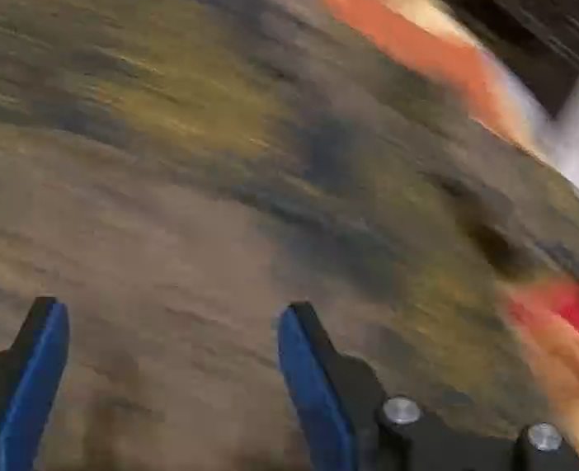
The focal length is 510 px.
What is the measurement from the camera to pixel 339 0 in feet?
1.263

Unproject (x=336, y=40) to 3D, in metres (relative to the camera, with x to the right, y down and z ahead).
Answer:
(0.036, -0.128, 0.321)

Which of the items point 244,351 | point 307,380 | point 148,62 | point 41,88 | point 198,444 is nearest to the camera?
point 307,380

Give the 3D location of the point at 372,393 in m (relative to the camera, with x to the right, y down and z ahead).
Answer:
(0.016, 0.028, 0.088)

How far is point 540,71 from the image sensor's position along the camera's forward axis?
3.261 ft

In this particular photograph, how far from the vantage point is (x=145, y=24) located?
244 millimetres

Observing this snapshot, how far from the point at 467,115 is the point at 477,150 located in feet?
0.101

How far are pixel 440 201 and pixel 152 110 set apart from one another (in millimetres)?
185

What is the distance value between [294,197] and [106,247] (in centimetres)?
9.8

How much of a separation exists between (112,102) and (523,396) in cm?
26.7

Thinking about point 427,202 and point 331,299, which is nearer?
point 331,299

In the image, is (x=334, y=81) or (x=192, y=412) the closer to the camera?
(x=192, y=412)

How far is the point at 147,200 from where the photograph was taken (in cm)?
19.7

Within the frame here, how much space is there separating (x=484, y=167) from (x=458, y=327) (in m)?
0.163

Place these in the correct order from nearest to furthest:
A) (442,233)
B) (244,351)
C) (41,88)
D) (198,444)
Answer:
(198,444) → (244,351) → (41,88) → (442,233)

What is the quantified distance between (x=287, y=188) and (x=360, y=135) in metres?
0.076

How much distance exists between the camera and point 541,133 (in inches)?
33.48

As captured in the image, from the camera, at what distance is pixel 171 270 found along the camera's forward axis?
18.4cm

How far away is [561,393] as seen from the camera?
347mm

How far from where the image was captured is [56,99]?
0.669 feet

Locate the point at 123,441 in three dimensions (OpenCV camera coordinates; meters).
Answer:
(-0.046, 0.063, 0.136)

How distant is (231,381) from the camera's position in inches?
6.49

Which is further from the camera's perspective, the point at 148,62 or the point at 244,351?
the point at 148,62
